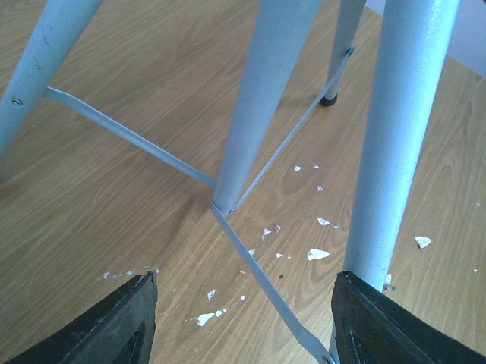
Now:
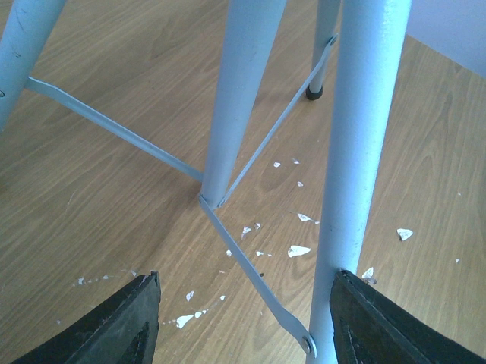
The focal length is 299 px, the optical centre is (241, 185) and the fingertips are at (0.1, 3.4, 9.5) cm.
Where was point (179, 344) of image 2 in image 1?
[200, 342]
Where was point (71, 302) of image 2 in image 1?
[96, 295]
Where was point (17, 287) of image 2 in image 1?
[46, 278]
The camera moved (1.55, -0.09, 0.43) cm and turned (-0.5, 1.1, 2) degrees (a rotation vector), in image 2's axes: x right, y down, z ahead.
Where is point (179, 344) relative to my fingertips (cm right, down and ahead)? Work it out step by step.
In image 1: (200, 342)
Lens distortion: small
Without the rotation = (200, 342) rotated by (0.5, -1.1, -2) degrees = (200, 341)
Parallax in x = 200 - 179 = 21 px
Pixels from centre = 200 - 241 = -41 px
Depth = (focal length * move right - pixels from centre * move ahead) / parallax = (299 * 1.55 - (-41) * 0.43) / 21 = (463.45 - (-17.63)) / 21 = 481.08 / 21 = 22.9 cm
Right of the camera ≈ -4.8 cm
Down from the camera ≈ 12.4 cm
From the fingertips = (right, down, depth) - fingertips = (-4.8, 12.4, 22.9) - (0.1, 3.4, 9.5) = (-4.9, 9.0, 13.4) cm
Is that point where the fingertips would close? no
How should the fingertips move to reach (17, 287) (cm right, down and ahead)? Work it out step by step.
In image 1: (46, 278)
Lens distortion: small
Without the rotation = (46, 278) rotated by (0.5, -1.1, -2) degrees = (42, 283)
Parallax in x = 42 - 17 = 25 px
Pixels from centre = 42 - 241 = -199 px
Depth = (focal length * move right - pixels from centre * move ahead) / parallax = (299 * 1.55 - (-199) * 0.43) / 25 = (463.45 - (-85.57)) / 25 = 549.02 / 25 = 22.0 cm
Right of the camera ≈ -16.7 cm
Down from the camera ≈ 7.6 cm
From the fingertips = (right, down, depth) - fingertips = (-16.7, 7.6, 22.0) - (0.1, 3.4, 9.5) = (-16.8, 4.2, 12.5) cm
Is that point where the fingertips would close? no
